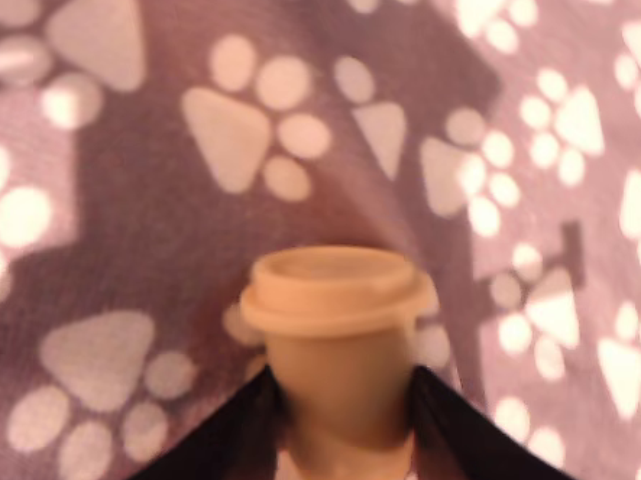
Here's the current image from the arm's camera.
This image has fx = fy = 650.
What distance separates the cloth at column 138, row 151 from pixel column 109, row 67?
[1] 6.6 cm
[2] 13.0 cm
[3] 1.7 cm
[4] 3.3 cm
3
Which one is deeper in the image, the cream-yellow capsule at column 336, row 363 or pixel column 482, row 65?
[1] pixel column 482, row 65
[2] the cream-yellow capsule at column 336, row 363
1
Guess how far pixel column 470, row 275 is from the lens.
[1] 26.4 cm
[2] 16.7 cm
2
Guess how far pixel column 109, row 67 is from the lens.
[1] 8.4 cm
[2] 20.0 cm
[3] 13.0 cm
3
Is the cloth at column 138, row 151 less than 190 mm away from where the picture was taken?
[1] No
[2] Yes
2
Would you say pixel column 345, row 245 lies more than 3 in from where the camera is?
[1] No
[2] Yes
2
